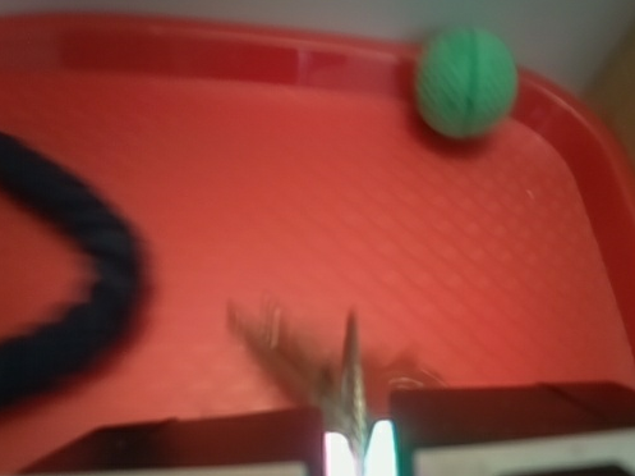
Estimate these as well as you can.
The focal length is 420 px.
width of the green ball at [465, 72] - 40 millimeters
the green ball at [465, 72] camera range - 157 millimeters
